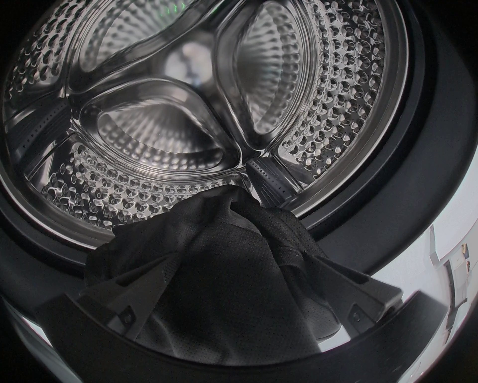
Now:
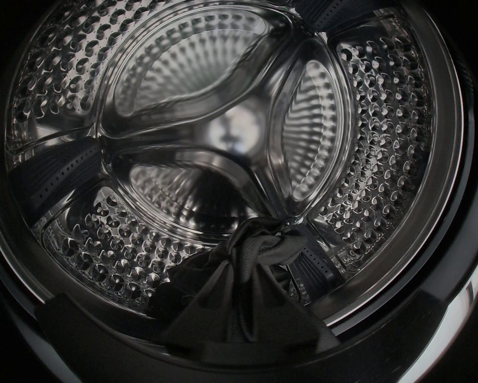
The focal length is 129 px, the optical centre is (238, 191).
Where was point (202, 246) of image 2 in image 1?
[169, 182]
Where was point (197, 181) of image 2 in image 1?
[158, 117]
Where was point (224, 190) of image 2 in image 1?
[184, 123]
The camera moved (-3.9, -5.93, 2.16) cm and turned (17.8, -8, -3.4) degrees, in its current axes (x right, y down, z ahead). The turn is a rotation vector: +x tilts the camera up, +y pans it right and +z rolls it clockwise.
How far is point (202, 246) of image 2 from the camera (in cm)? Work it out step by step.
Same point in image 1: (169, 182)
Lens distortion: too large to triangulate
Estimated depth ≈ 28.2 cm
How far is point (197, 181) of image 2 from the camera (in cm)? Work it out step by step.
Same point in image 1: (158, 117)
Lens distortion: too large to triangulate
Estimated depth ≈ 23.7 cm
